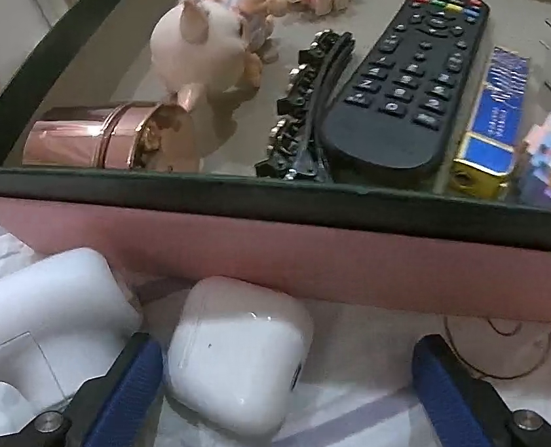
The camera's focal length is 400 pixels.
**So which is further, pixel (517, 146) or pixel (6, 52)?
a) pixel (517, 146)
b) pixel (6, 52)**
b

**How far off is pixel (418, 375) from whoever took this picture?
a) 10 cm
b) 5 cm
c) 2 cm**
a

**Is pixel (550, 21) or pixel (173, 302) the nearer one?
a) pixel (173, 302)
b) pixel (550, 21)**
a

**Give me the range from the camera to pixel (291, 281).
a) 12 cm
b) 25 cm**
a

**Quick one: depth of pixel (217, 335)?
a) 5 cm
b) 11 cm
c) 3 cm
d) 1 cm**
b

